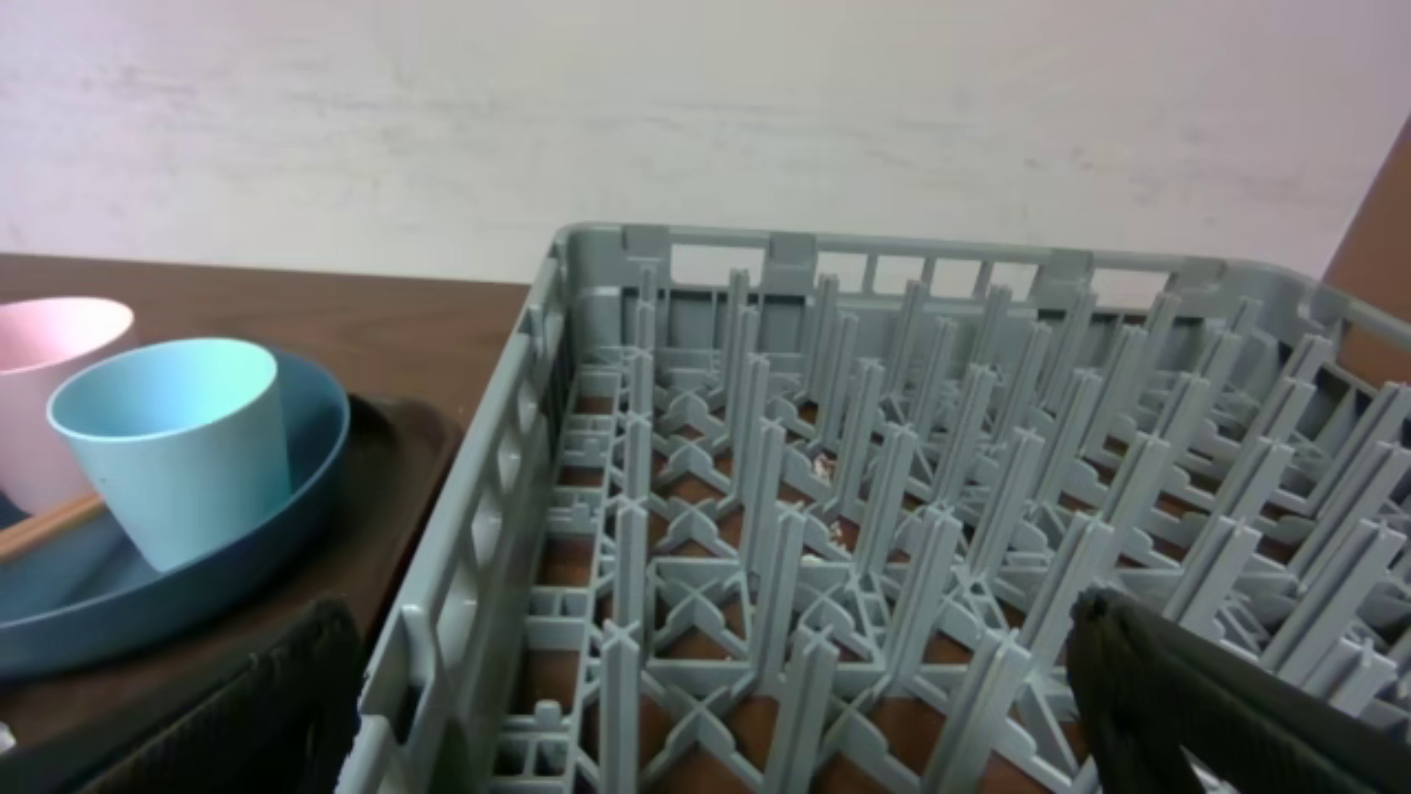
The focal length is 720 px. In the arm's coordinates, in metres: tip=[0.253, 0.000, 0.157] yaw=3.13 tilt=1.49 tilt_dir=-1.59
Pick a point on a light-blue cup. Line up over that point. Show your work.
Light-blue cup: pixel (203, 464)
Spot straight below the gripper: below the image
Error right in the image ≈ -0.186 m
Error up in the image ≈ 0.155 m
Image right, in the arm's axes = (cos(yaw), sin(yaw)) = (cos(3.13), sin(3.13)) = (-1.000, 0.012)
Image up, in the arm's axes = (-sin(yaw), cos(yaw)) = (-0.012, -1.000)
Move = error right × image right + error up × image up = -0.186 × (-1.000, 0.012) + 0.155 × (-0.012, -1.000) = (0.184, -0.157) m
Target = tip + move = (0.253, 0.000) + (0.184, -0.157) = (0.437, -0.157) m
Length of the move = √(0.184² + (-0.157)²) = 0.242 m
Lined up to begin with (within 0.02 m)? 0.242 ≥ 0.02, so no
